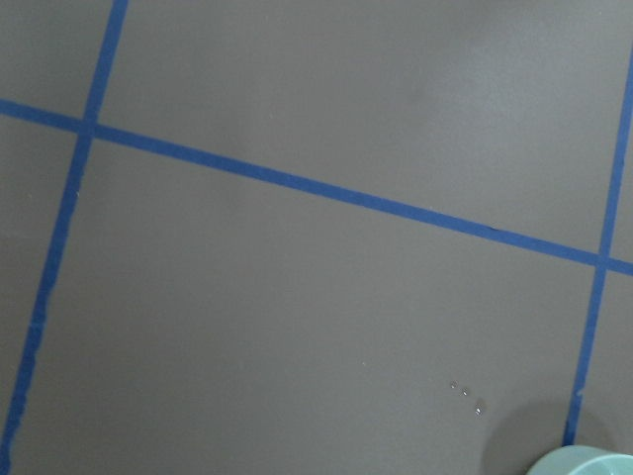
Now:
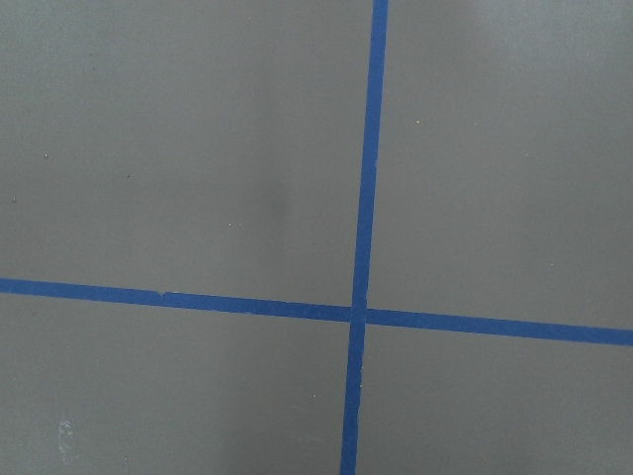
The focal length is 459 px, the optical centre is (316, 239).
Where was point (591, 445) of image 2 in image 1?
[276, 275]
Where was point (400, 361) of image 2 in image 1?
[119, 177]
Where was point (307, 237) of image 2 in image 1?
[50, 47]
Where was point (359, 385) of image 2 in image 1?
[76, 193]
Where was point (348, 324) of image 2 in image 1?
[76, 135]
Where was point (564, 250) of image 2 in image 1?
[284, 107]
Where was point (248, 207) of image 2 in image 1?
out of view
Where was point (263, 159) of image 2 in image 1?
out of view
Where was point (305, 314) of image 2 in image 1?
[34, 119]
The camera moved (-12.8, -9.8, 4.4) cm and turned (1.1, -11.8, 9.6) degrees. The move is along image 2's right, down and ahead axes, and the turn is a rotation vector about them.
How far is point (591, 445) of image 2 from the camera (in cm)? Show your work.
In image 1: (276, 275)
Lens distortion: small
Corrected for the turn = (276, 275) rotated by (-1.1, 11.8, -9.6) degrees = (378, 282)
Shift in x = 378 - 591 = -213 px
Pixels from centre = 378 - 316 = 62 px
Depth = (focal length * move right - pixels from centre * move ahead) / shift = (459 * (-12.8) - 62 * 4.4) / (-213) = (-5875.2 - 272.8) / (-213) = -6148 / (-213) = 28.9 cm
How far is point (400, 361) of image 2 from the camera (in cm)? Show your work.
In image 1: (119, 177)
Lens distortion: small
Corrected for the turn = (119, 177) rotated by (-1.1, 11.8, -9.6) degrees = (217, 214)
Shift in x = 217 - 400 = -183 px
Pixels from centre = 217 - 316 = -99 px
Depth = (focal length * move right - pixels from centre * move ahead) / shift = (459 * (-12.8) - (-99) * 4.4) / (-183) = (-5875.2 - (-435.6)) / (-183) = -5439.6 / (-183) = 29.7 cm
